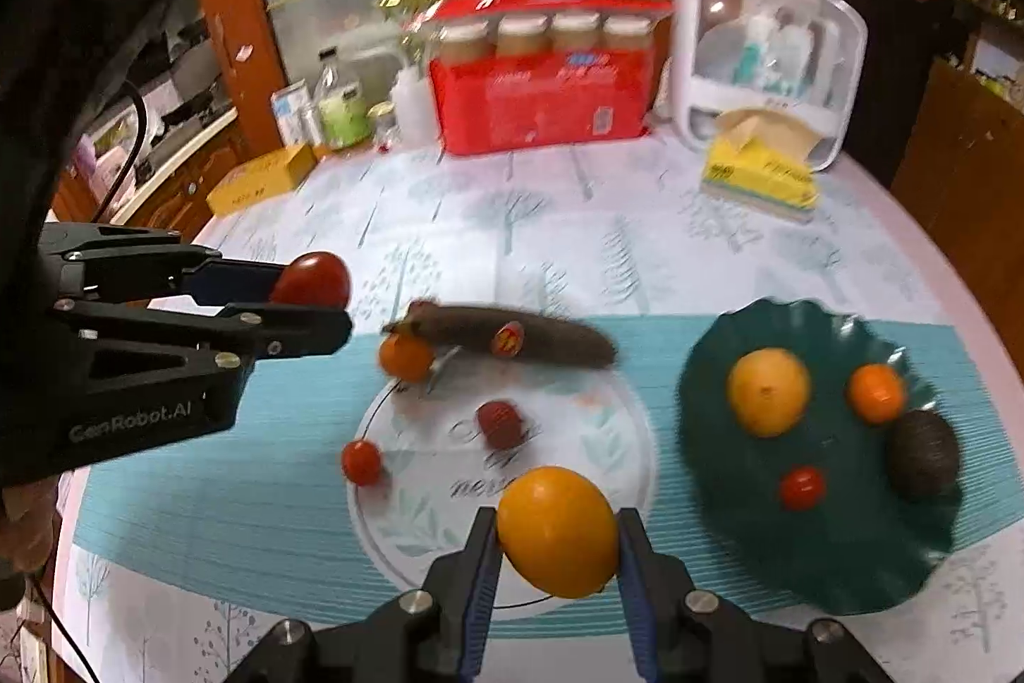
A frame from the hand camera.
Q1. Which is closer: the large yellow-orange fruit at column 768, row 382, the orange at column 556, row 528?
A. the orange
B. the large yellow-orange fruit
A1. A

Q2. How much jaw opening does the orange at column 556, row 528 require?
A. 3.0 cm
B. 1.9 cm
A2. A

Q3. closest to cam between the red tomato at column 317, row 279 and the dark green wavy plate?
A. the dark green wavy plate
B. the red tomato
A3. B

